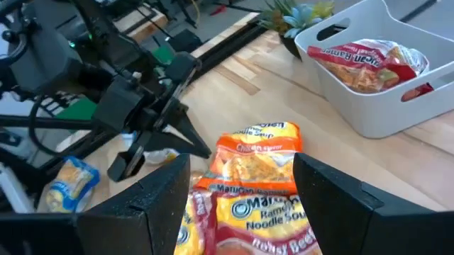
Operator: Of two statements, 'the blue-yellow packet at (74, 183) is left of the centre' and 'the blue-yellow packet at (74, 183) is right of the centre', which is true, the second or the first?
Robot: the first
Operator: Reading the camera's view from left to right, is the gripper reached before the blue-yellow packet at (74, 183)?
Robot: no
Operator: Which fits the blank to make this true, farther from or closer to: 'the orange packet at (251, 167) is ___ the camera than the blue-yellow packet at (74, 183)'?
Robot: closer to
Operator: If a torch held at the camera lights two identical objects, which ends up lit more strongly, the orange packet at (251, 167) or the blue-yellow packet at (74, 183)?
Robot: the orange packet
